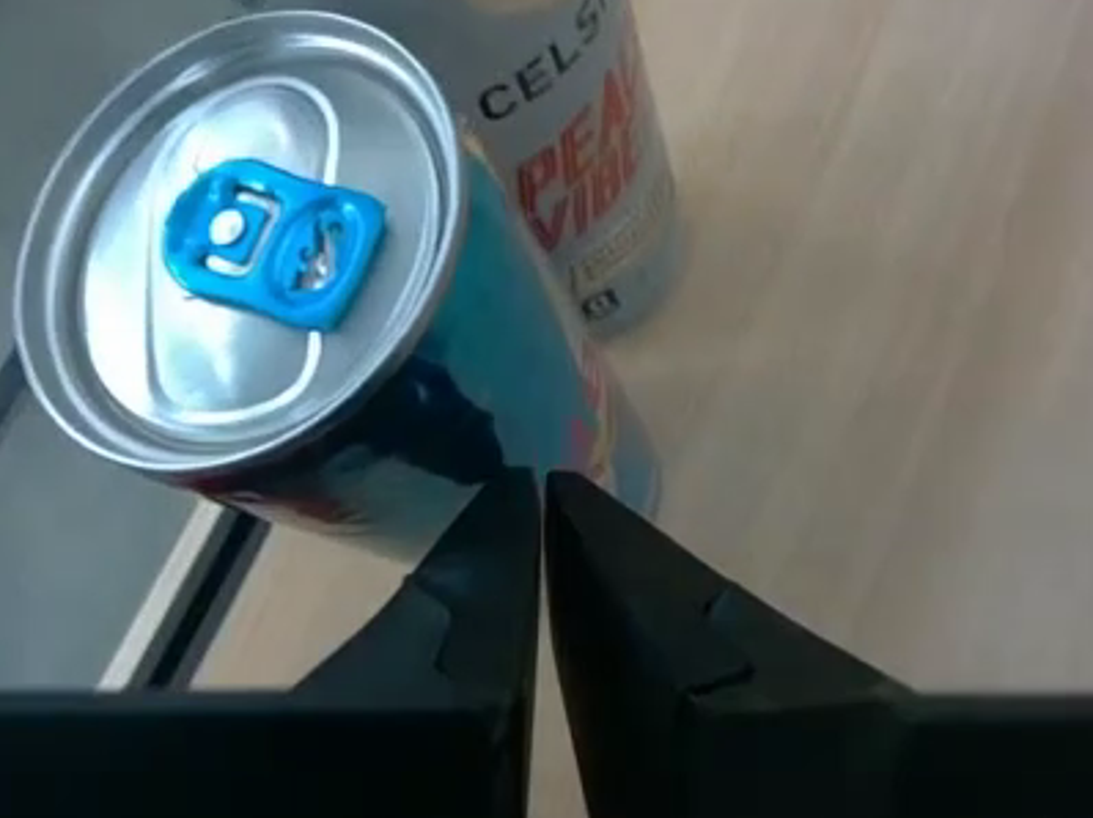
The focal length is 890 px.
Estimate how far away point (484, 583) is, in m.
0.07
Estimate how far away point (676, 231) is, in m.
0.20
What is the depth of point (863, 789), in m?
0.04
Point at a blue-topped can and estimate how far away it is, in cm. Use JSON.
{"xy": [300, 330], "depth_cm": 8.7}
